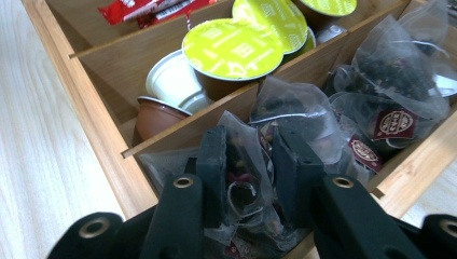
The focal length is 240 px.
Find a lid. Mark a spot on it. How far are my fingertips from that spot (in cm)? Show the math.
Where the fingertips would meet: pixel (246, 143), depth ≈ 11.2 cm
Lid: pixel (232, 50), depth ≈ 11.8 cm
Ahead = object depth - fingertip depth = 11.8 - 11.2 = 0.6 cm
Right of the fingertips ≈ -0.7 cm
Down from the fingertips ≈ -4.6 cm
Total distance = √(ahead² + right² + down²) = √(0.6² + (-0.7)² + (-4.6)²) = 4.7 cm
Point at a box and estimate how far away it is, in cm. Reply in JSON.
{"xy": [104, 55], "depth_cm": 13.0}
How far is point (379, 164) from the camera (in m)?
0.128
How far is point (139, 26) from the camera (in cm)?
16.6
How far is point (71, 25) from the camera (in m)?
0.170
